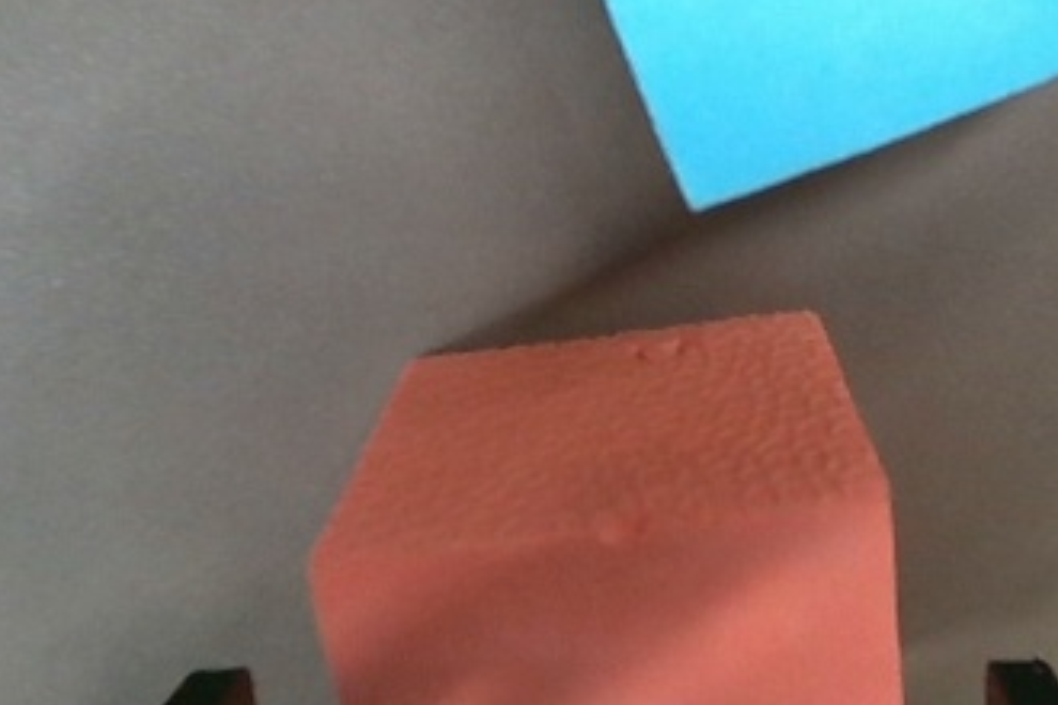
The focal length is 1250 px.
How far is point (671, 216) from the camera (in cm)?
17.4
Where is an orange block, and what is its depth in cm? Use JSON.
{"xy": [610, 607], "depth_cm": 12.1}
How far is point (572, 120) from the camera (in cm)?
17.0
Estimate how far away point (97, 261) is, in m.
0.172
